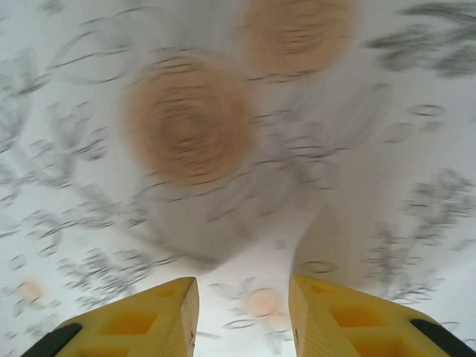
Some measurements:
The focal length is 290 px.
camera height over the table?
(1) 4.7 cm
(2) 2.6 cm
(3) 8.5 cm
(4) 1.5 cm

(3) 8.5 cm

